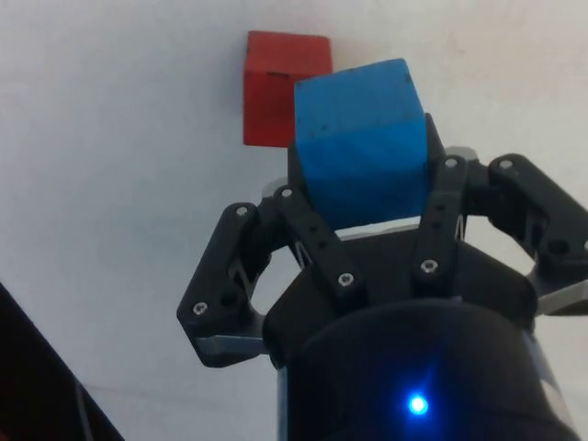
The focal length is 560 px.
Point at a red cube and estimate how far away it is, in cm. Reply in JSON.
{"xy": [276, 87], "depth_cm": 30.5}
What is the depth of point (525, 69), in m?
0.350
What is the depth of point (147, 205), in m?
0.434
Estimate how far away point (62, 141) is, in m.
0.394
